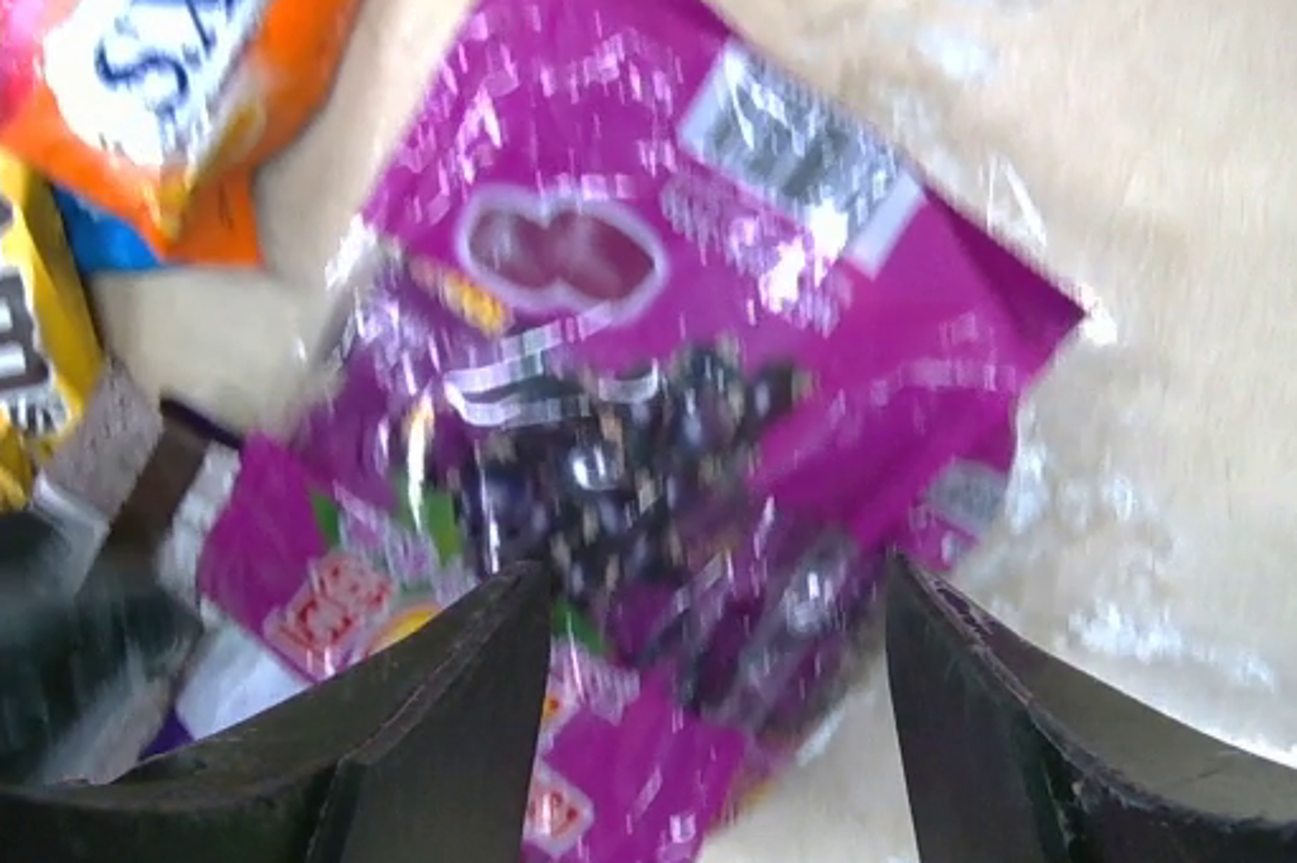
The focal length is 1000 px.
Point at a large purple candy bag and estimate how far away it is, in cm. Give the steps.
Position in the image: (671, 346)
Endpoints: (361, 219), (853, 620)
Apparent size = √((853 − 361)² + (620 − 219)²) = 635 px
True size ≈ 12.6 cm
Depth = focal length × true size ÷ apparent size = 1000 × 12.6 ÷ 635 = 19.8 cm
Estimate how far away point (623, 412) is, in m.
0.19
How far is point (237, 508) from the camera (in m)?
0.21
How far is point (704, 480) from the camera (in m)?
0.19
